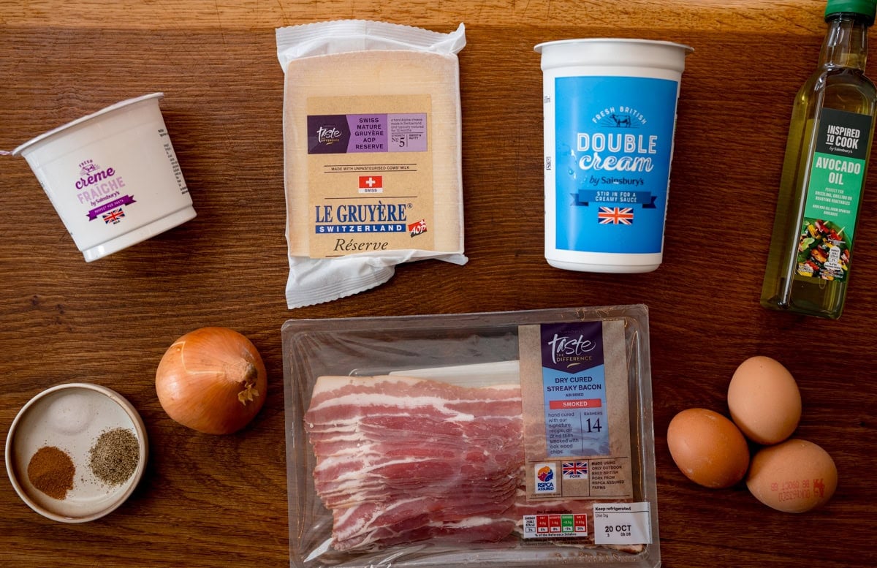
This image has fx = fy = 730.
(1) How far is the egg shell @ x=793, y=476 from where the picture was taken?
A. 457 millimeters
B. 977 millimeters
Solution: A. 457 millimeters
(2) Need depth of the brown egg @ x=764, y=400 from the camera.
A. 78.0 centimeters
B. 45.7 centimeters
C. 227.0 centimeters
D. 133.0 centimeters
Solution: B. 45.7 centimeters
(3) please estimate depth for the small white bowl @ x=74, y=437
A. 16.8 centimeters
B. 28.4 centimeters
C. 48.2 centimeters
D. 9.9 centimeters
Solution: C. 48.2 centimeters
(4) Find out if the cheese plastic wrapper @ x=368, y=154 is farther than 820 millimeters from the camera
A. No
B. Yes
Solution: A. No
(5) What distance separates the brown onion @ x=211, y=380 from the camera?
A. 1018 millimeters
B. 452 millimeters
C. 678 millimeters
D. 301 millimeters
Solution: B. 452 millimeters
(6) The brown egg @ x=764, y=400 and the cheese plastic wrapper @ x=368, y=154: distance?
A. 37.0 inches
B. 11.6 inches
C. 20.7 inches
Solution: B. 11.6 inches
